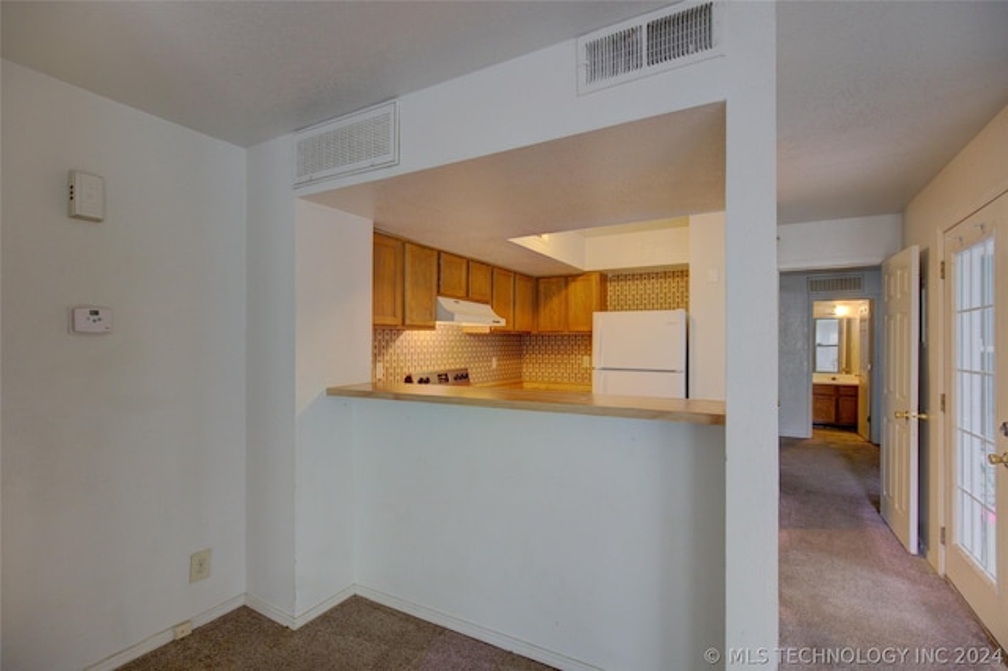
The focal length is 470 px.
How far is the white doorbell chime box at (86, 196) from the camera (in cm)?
184.4
